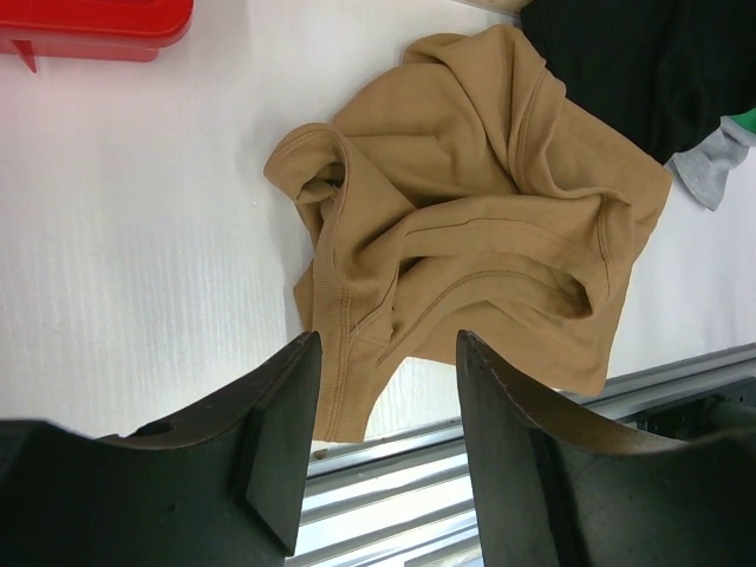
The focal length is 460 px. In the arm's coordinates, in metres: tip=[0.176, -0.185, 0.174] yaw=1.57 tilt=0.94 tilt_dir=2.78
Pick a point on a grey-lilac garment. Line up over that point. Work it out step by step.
Grey-lilac garment: at (704, 165)
Spot straight below the gripper: (279, 310)
Error right in the picture ≈ 0.387 m
Error up in the picture ≈ 0.123 m
Picture right, in the arm's axes = (cos(yaw), sin(yaw)) = (cos(1.57), sin(1.57)) = (0.001, 1.000)
Picture up, in the arm's axes = (-sin(yaw), cos(yaw)) = (-1.000, 0.001)
Move = error right × picture right + error up × picture up = 0.387 × (0.001, 1.000) + 0.123 × (-1.000, 0.001) = (-0.123, 0.387) m
Target = tip + move = (0.176, -0.185) + (-0.123, 0.387) = (0.053, 0.202) m
Length of the move = √((-0.123)² + 0.387²) = 0.406 m
Lined up before the move (within 0.02 m)? 0.406 ≥ 0.02, so no
